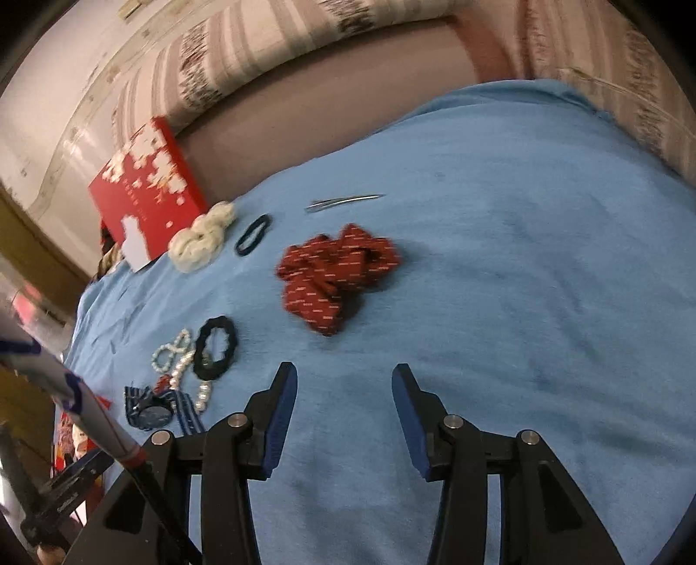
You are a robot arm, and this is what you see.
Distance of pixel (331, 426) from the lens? 14.3 cm
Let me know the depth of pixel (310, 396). 15.9 cm
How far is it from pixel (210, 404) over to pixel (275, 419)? 14.8 cm
